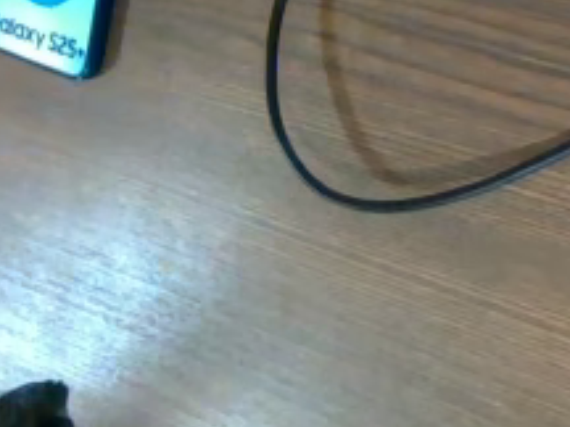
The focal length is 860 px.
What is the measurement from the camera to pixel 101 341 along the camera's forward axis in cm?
43.3

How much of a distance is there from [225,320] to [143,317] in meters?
0.047

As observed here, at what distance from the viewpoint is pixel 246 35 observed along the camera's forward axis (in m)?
0.361

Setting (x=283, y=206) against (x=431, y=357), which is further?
(x=283, y=206)

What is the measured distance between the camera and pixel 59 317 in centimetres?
44.8

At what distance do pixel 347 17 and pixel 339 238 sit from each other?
8.7cm

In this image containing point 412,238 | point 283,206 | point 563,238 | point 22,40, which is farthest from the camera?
point 22,40

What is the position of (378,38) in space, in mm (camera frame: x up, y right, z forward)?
(67, 35, 323)

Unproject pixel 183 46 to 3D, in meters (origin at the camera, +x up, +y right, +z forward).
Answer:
(0.072, -0.042, 0.382)

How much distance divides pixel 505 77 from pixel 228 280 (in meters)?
0.153

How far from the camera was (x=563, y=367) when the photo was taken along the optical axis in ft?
0.973

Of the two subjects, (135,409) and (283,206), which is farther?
(135,409)

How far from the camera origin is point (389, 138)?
1.072 feet

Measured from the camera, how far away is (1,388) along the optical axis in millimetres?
480

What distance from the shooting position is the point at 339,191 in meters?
0.343

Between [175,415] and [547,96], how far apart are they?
0.225 meters

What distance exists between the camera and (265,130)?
36.1cm

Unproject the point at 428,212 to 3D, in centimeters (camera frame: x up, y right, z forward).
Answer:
(0.0, 5.4, 32.1)

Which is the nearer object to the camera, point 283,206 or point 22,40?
point 283,206

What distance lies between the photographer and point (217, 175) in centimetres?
37.9

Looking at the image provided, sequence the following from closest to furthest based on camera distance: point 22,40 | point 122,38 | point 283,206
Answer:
point 283,206
point 122,38
point 22,40

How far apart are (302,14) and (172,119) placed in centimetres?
8.1

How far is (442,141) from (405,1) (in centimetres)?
5.5
